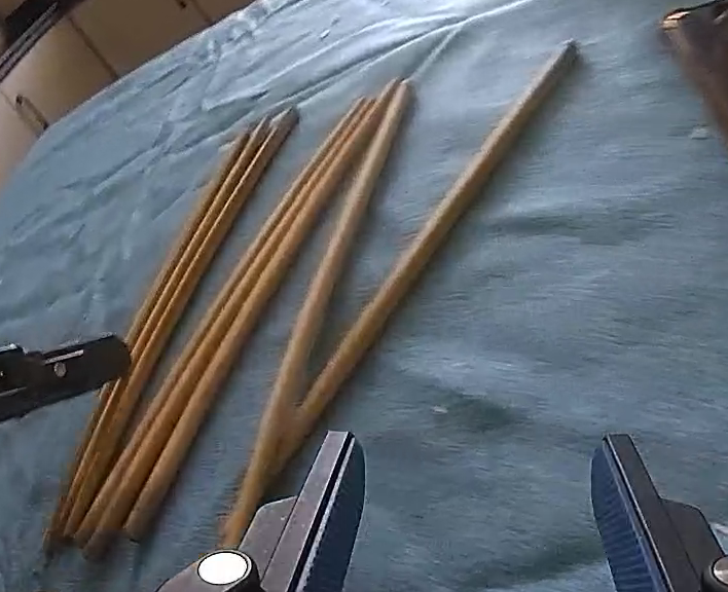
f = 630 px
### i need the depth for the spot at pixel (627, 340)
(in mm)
Approx. 163 millimeters

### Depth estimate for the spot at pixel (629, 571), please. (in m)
Approx. 0.084 meters

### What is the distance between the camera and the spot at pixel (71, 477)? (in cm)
Approx. 24.4 centimeters

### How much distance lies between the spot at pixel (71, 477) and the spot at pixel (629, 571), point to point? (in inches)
Approx. 9.2 inches

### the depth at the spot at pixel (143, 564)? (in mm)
Approx. 201 millimeters

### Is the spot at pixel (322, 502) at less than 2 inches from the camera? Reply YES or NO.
NO

